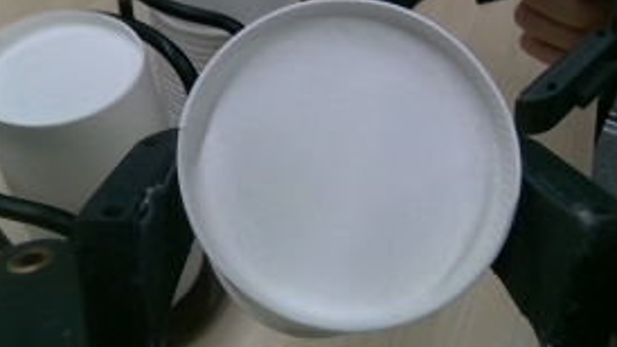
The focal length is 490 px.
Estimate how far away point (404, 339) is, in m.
0.247
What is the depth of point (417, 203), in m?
0.079
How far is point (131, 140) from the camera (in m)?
0.161
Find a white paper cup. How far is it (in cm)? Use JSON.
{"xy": [350, 163], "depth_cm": 8.1}
